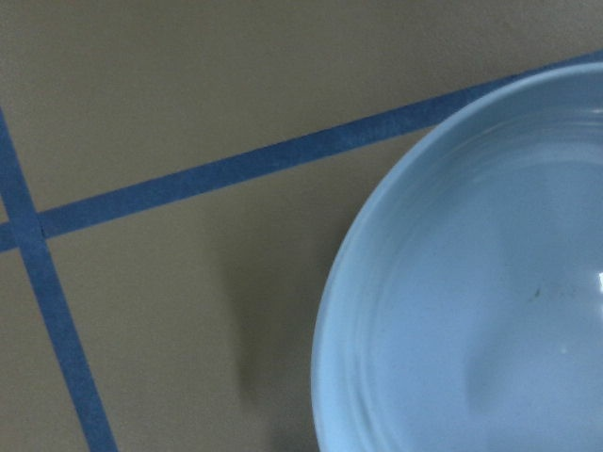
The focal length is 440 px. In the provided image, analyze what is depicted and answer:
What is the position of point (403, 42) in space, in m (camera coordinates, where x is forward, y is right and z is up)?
(0.160, 0.037, 0.068)

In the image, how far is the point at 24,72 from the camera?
154 mm

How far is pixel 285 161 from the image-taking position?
0.161 meters

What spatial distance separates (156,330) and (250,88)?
0.095 metres

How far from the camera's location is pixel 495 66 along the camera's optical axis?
16.2 centimetres

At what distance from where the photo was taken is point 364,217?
0.149 m

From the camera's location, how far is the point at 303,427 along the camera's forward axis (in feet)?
0.560

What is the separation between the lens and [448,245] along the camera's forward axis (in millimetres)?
159

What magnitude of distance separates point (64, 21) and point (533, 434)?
0.230 m

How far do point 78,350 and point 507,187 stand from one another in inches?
6.63

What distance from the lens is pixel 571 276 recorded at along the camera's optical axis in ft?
0.531

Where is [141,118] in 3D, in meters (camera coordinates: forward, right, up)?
(0.157, -0.057, 0.040)

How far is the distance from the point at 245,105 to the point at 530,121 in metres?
0.100

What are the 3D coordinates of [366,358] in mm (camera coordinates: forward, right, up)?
(158, 23, -47)

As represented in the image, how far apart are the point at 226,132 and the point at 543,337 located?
14.0 cm

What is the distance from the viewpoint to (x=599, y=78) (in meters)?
0.141

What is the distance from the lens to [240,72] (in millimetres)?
158
